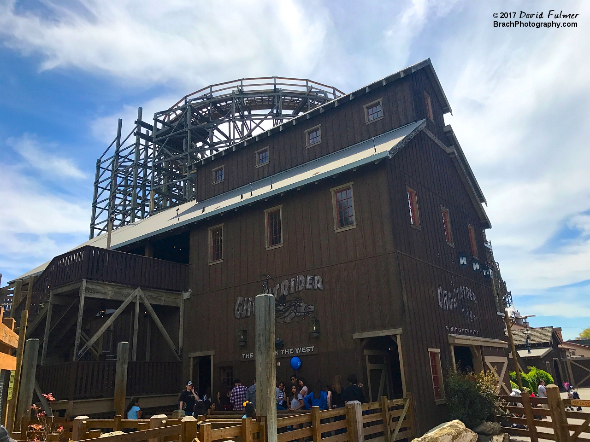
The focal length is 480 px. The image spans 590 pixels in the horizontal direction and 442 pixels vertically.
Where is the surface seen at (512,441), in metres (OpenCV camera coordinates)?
(5.51, 5.58, 12.24)

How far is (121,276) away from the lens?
16438 millimetres

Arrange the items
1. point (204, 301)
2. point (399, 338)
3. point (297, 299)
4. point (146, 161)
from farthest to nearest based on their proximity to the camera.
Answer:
point (146, 161) > point (204, 301) > point (297, 299) > point (399, 338)

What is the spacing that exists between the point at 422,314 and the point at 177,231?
9.63 meters

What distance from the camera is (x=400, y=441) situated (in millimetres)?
11609

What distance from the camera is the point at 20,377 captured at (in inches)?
410

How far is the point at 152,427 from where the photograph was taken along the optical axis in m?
7.68

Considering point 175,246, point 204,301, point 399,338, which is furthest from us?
point 175,246

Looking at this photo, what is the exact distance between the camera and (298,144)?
1866 cm

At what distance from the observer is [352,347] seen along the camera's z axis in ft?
42.0

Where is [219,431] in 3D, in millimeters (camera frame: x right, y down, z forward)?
(-1063, 2950, 6781)

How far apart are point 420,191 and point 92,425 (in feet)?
37.2

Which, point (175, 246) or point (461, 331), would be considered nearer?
point (461, 331)

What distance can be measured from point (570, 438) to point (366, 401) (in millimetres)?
4604

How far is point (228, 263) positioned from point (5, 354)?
9.84 meters

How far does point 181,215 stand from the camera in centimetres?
1992

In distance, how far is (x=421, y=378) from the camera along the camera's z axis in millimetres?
12367

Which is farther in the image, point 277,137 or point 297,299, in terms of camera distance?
point 277,137

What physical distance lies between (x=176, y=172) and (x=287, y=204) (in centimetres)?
2064

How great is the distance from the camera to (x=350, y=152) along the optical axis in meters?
16.3

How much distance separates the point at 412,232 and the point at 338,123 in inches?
224

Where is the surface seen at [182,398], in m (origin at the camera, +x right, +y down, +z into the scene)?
(-2.89, 4.56, 12.41)

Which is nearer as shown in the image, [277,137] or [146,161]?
[277,137]
